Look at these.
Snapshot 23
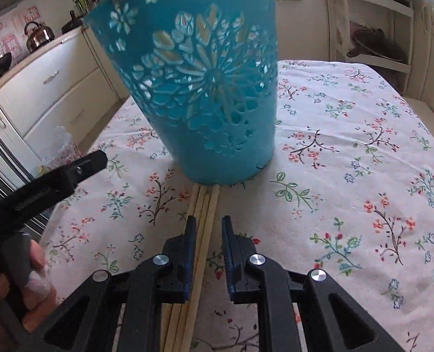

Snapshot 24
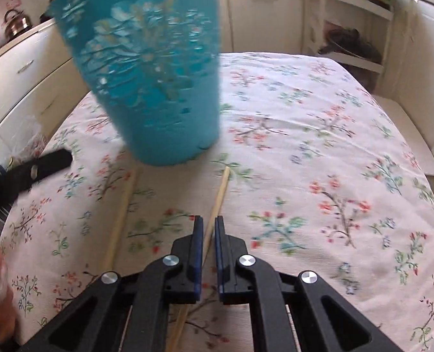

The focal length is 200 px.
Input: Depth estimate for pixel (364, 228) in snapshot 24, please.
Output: 0.111 metres
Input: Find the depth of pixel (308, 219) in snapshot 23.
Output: 0.131 metres
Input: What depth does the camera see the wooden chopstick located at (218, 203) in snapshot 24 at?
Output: 0.142 metres
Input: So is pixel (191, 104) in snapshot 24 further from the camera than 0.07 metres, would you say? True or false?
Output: True
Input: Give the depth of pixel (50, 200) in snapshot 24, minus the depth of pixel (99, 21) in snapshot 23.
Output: 0.092 metres
